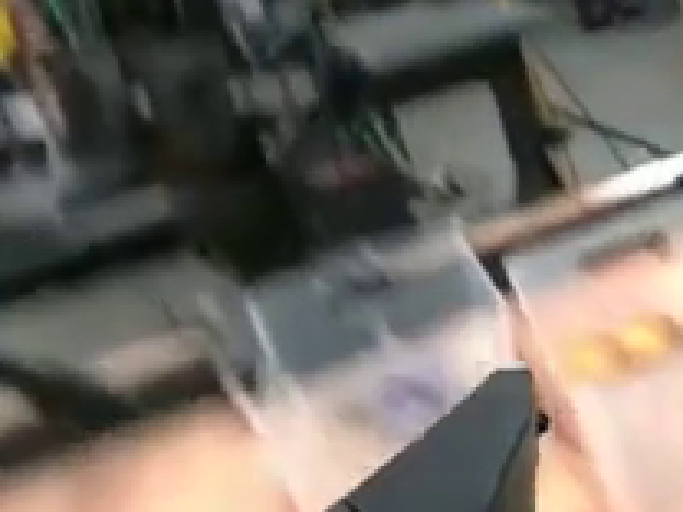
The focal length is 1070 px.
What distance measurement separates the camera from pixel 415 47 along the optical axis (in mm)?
1186

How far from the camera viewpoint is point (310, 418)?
54.3cm

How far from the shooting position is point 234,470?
66.9 cm

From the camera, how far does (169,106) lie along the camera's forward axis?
1.922ft

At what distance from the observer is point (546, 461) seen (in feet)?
1.790

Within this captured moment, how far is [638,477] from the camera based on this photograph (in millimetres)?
441

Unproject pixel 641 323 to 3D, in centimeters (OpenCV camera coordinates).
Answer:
(17.7, 4.0, 60.8)

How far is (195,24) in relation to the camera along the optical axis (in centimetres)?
60.7

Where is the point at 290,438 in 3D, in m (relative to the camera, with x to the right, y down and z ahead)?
(-0.021, 0.089, 0.540)

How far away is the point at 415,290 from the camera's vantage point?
2.326 feet

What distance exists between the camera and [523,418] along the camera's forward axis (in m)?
0.090
